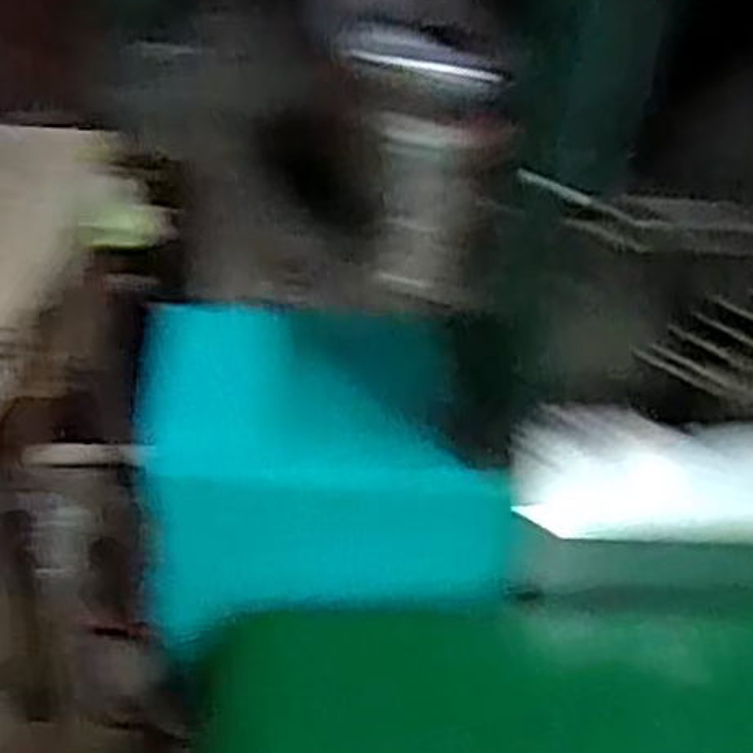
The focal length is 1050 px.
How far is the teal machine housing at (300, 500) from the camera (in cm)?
52.5
